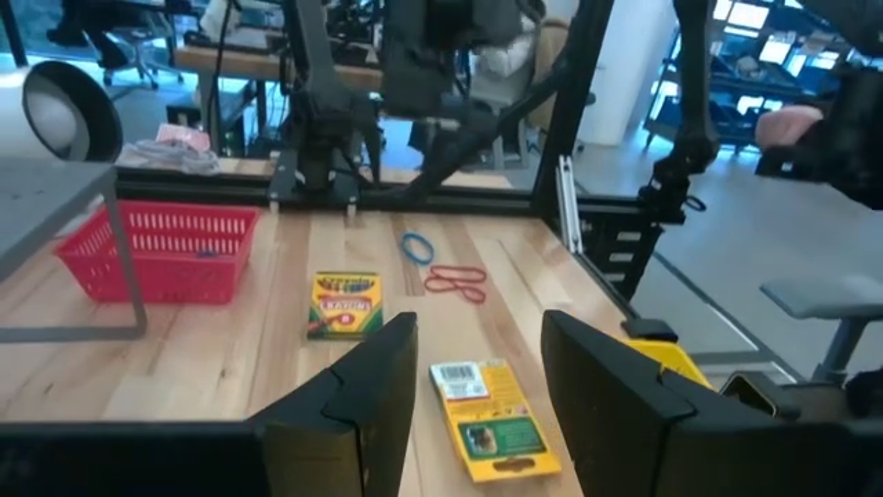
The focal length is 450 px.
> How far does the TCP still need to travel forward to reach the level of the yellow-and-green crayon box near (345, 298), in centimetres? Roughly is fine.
32 cm more.
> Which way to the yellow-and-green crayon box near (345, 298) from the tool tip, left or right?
Confirmed: left.
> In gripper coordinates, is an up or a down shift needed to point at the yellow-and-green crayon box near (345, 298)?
Go down.
